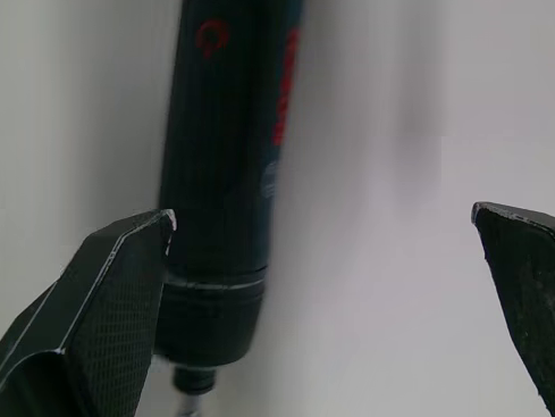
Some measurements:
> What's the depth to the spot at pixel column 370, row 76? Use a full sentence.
The z-distance from the camera to the spot at pixel column 370, row 76 is 15.9 cm.
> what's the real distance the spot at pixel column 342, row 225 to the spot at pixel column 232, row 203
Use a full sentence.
Measured point to point, the spot at pixel column 342, row 225 and the spot at pixel column 232, row 203 are 4.7 cm apart.
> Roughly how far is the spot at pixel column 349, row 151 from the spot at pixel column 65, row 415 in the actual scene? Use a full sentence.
Measured in 3D, the distance from the spot at pixel column 349, row 151 to the spot at pixel column 65, row 415 is 12.4 cm.
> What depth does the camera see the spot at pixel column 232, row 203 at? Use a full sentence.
The spot at pixel column 232, row 203 is at a depth of 13.7 cm.
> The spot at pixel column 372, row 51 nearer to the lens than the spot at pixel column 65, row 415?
nope
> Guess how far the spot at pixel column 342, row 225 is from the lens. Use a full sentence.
From the lens, the spot at pixel column 342, row 225 is about 16.5 cm away.
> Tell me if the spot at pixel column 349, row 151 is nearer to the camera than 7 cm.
nope
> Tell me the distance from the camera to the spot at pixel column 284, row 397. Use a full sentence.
From the look of it, the spot at pixel column 284, row 397 is 17.0 cm from the camera.
